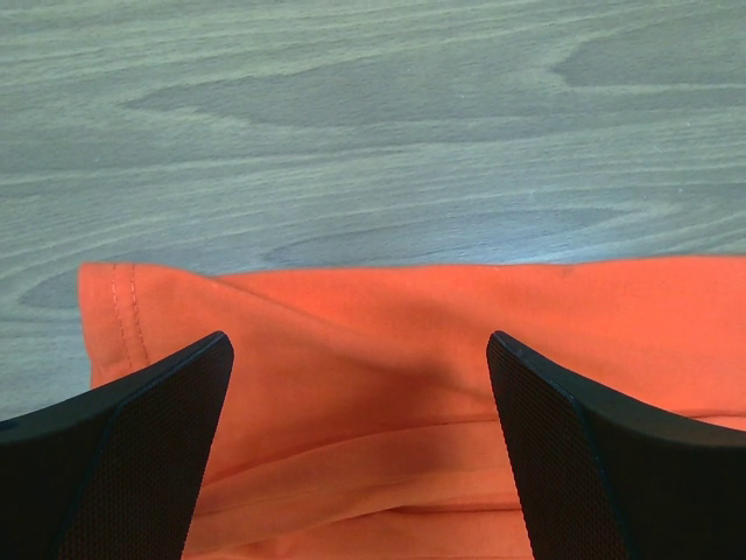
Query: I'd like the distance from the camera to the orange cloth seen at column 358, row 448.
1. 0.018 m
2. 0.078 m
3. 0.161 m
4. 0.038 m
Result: 3
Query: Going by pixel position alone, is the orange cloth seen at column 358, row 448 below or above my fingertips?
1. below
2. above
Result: 1
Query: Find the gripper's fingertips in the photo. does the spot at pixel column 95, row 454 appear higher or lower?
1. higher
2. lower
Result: 2
